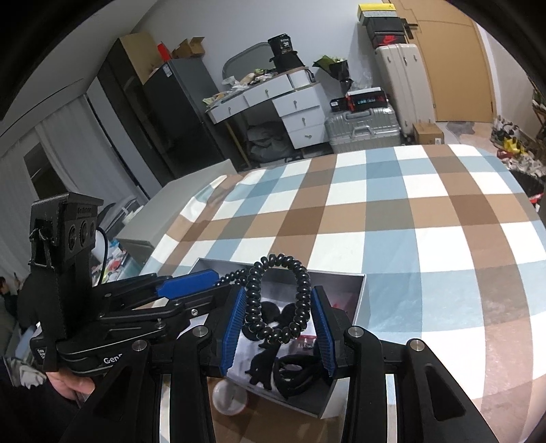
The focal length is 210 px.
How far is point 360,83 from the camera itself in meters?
1.157

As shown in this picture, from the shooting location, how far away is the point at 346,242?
0.246 metres

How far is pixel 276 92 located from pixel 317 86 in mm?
336

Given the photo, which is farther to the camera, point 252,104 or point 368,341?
point 252,104

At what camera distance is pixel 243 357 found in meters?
0.184

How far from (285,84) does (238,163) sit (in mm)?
986

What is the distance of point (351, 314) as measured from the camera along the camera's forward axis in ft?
0.533

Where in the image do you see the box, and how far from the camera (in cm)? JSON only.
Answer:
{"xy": [360, 296], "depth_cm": 12.1}

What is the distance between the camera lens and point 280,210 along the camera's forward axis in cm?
36.0

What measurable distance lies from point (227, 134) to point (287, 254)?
1.986 metres

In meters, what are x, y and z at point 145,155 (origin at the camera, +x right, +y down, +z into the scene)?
(-1.761, -1.076, 2.244)

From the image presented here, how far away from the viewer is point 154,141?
2047 millimetres

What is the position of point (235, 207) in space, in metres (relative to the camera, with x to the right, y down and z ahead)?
(-0.091, -0.064, 0.444)

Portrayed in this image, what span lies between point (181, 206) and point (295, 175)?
286 mm

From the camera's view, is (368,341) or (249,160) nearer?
(368,341)

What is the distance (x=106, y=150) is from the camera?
86.96 inches

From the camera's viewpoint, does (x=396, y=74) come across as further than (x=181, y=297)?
Yes

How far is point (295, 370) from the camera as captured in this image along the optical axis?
12.3cm
